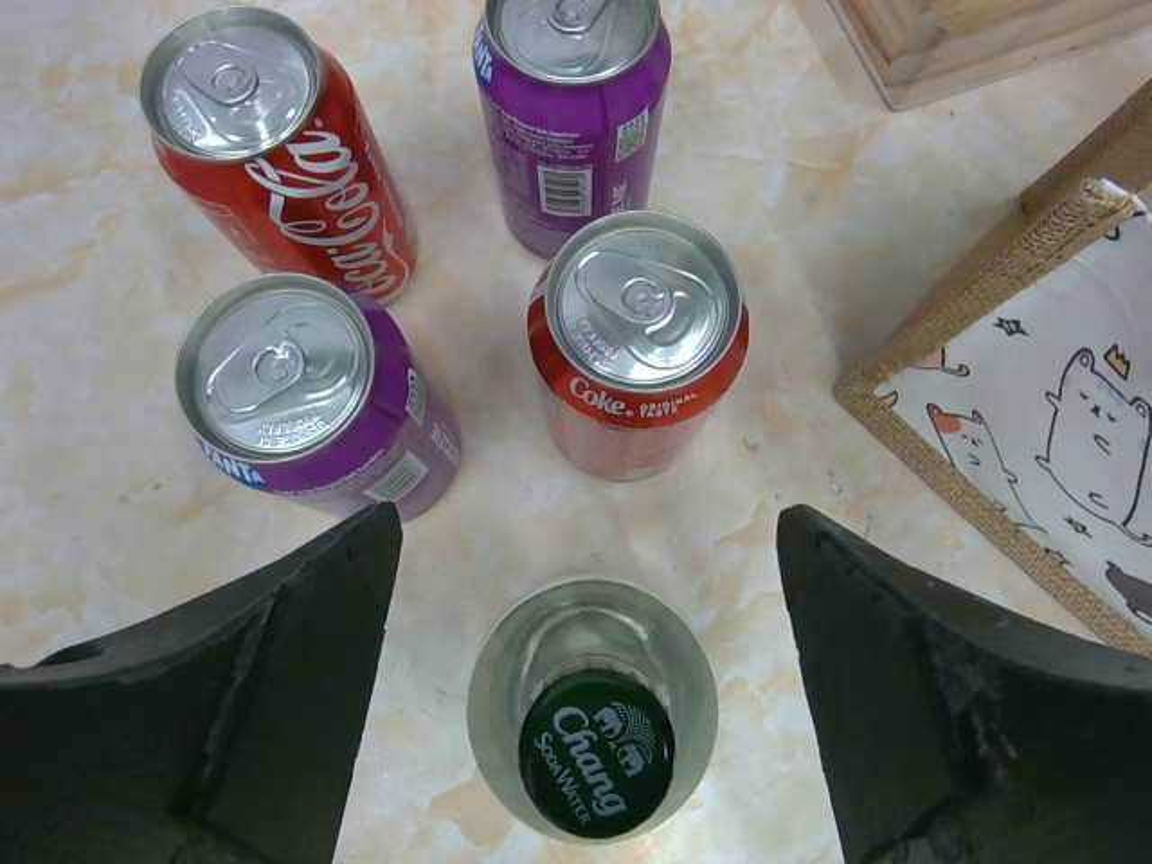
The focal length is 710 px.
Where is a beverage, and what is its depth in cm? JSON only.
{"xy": [261, 134], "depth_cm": 20.5}
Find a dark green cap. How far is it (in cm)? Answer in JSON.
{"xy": [598, 746], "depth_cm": 11.2}
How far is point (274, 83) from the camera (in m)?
0.208
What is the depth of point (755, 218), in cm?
32.6
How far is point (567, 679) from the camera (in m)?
0.116
